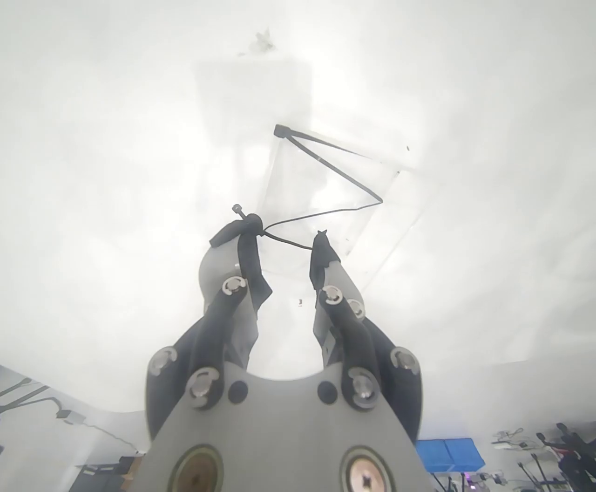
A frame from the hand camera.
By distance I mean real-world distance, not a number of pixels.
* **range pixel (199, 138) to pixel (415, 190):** 160mm
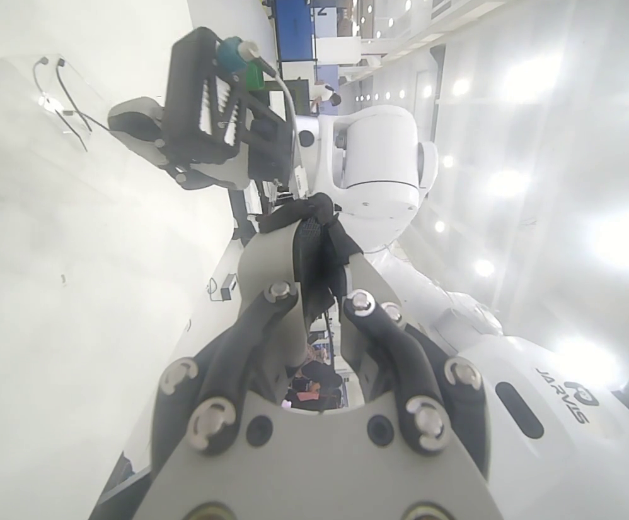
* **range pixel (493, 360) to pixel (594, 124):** 4555mm
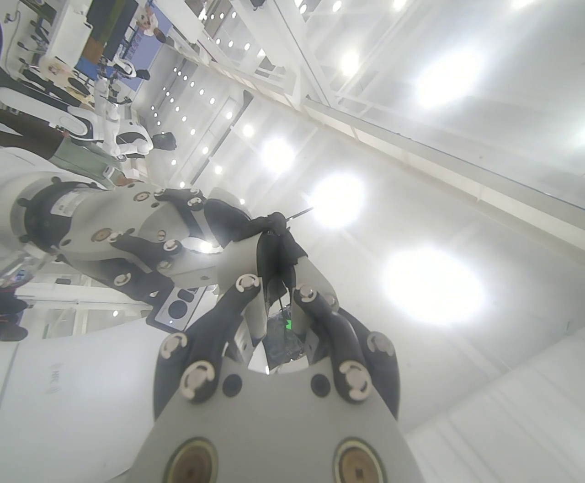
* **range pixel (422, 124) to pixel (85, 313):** 8205mm
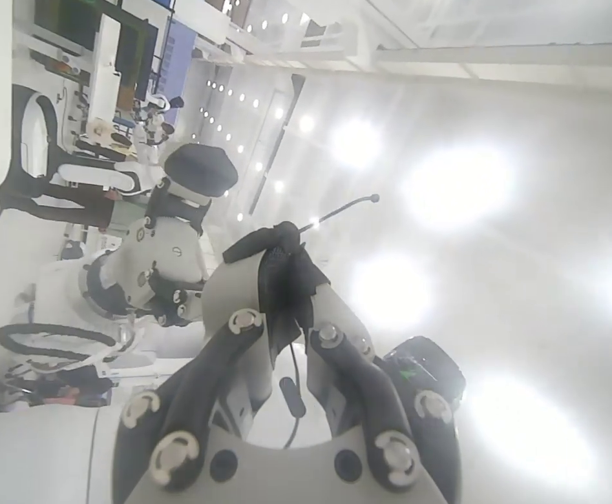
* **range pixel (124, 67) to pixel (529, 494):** 6208mm
